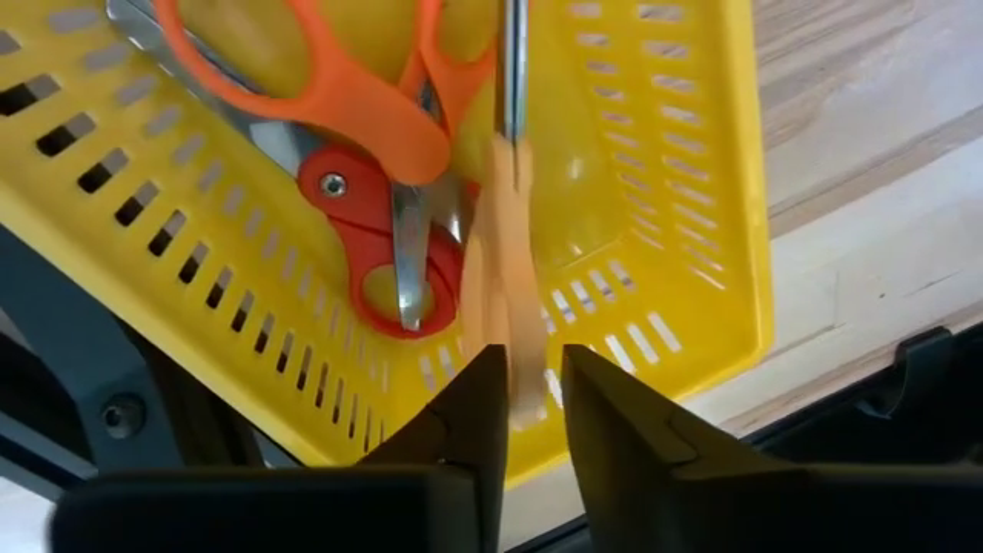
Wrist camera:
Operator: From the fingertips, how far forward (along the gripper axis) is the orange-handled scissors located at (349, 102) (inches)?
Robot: Still 1 in.
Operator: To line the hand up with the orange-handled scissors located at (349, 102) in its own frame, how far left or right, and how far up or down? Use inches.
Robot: Shift 2 in left and 2 in up.
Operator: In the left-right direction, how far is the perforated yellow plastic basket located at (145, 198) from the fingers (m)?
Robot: Best guess: 0.08 m left.
